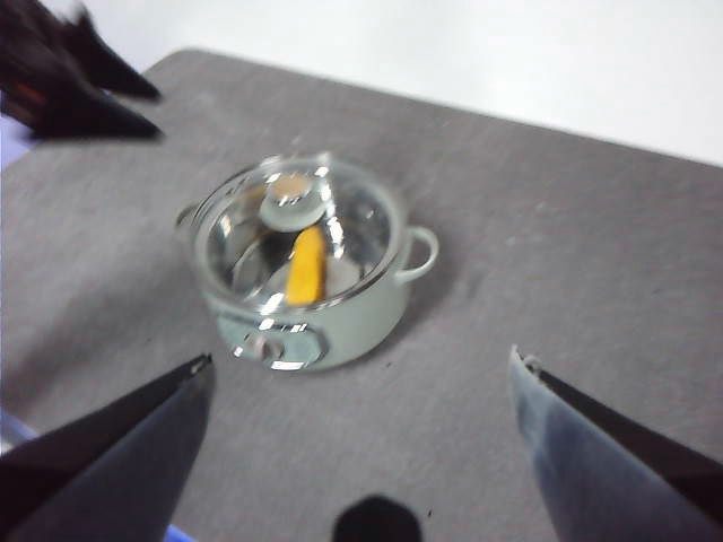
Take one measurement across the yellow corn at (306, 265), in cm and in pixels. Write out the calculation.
True span ≈ 4.2 cm
Endpoints: (289, 265), (325, 267)
Apparent span = √((325 - 289)² + (267 - 265)²) = 36 px
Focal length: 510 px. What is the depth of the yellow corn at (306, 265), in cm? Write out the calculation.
Distance from the camera = focal length × true span / apparent span = 510 × 4.2 / 36 = 59.5 cm
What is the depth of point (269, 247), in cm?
65.3
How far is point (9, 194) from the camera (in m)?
0.81
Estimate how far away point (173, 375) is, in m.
0.11
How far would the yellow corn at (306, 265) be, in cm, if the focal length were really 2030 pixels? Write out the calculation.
Distance from the camera = focal length × true span / apparent span = 2030 × 4.2 / 36 = 236.8 cm
